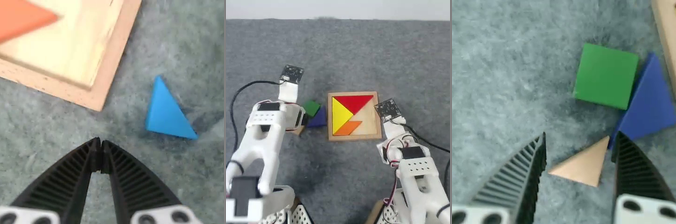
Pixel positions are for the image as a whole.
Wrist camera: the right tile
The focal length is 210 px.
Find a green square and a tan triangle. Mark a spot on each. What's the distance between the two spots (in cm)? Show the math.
Green square: pixel (605, 75), depth ~ 13.1 cm
Tan triangle: pixel (581, 164), depth ~ 13.9 cm
Gap in the image plane ~ 5.9 cm
Depth gap = 13.9 - 13.1 = 0.8 cm
Total distance = sqrt(gap in the image plane**2 + depth gap**2) = sqrt(5.9**2 + 0.8**2) = 6.0 cm
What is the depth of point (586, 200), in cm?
15.3
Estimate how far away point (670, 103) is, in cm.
13.4
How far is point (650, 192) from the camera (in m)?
0.083
